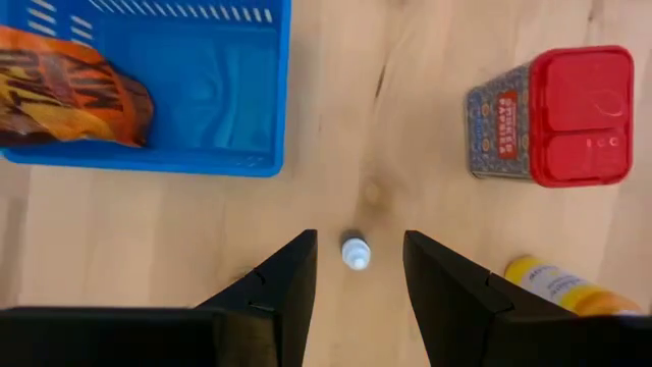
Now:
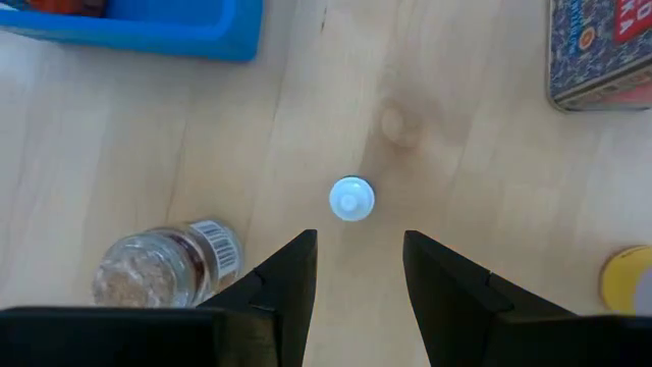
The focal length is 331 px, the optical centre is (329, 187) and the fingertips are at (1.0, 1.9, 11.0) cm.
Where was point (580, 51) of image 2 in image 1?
[483, 151]
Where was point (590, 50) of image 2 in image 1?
[488, 153]
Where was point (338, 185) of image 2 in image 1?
[346, 247]
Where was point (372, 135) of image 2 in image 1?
[359, 202]
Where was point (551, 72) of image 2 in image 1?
[469, 155]
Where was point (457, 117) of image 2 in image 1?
[414, 184]
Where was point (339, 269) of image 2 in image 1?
[348, 304]
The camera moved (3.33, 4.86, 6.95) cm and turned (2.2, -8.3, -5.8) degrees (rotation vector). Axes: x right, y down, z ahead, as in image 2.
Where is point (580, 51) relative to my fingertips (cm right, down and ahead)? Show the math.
Match in image 1: (483, 151)
Lens distortion: small
Without the rotation = (483, 151) rotated by (-2.2, 8.3, 5.8) degrees = (548, 181)
Disparity in y = 181 - 51 = 130 px
Pixels from centre = 181 - 187 = -6 px
Depth = (focal length * move down - pixels from centre * move ahead) / disparity = (331 * 4.86 - (-6) * 6.95) / 130 = (1608.66 - (-41.7)) / 130 = 1650.36 / 130 = 12.7 cm
Right of the camera ≈ 9.8 cm
Down from the camera ≈ -5.3 cm
From the fingertips = (right, down, depth) - fingertips = (9.8, -5.3, 12.7) - (1.0, 1.9, 11.0) = (8.8, -7.2, 1.7) cm
Between the fingers? no
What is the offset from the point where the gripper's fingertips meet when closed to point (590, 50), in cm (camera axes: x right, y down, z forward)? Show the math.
Match in image 1: (488, 153)
Lens distortion: small
Without the rotation = (488, 153) rotated by (-2.2, 8.3, 5.8) degrees = (554, 184)
Disparity in y = 184 - 50 = 134 px
Pixels from centre = 184 - 187 = -3 px
Depth = (focal length * move down - pixels from centre * move ahead) / disparity = (331 * 4.86 - (-3) * 6.95) / 134 = (1608.66 - (-20.85)) / 134 = 1629.51 / 134 = 12.2 cm
Right of the camera ≈ 9.8 cm
Down from the camera ≈ -5.1 cm
From the fingertips = (right, down, depth) - fingertips = (9.8, -5.1, 12.2) - (1.0, 1.9, 11.0) = (8.8, -7.0, 1.2) cm
Between the fingers? no
